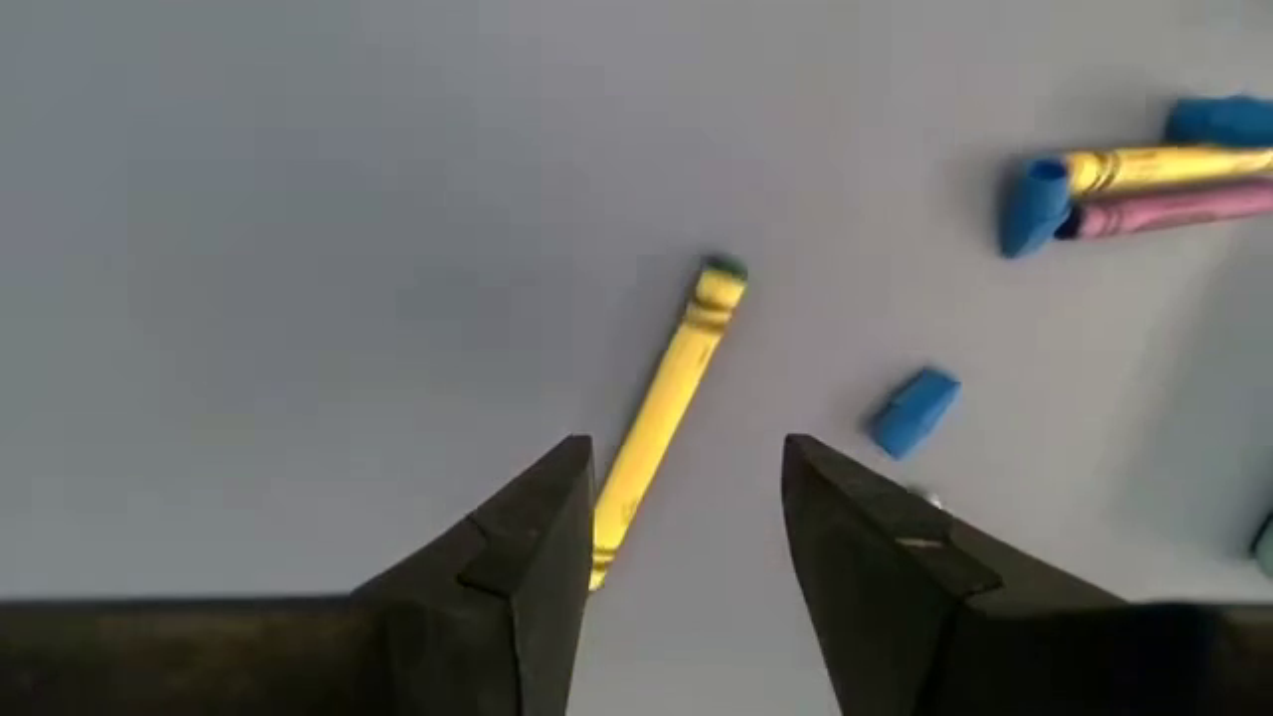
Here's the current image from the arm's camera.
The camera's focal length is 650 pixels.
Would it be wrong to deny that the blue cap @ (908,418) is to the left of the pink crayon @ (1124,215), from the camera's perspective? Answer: yes
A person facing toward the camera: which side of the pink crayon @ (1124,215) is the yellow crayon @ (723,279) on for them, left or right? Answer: right
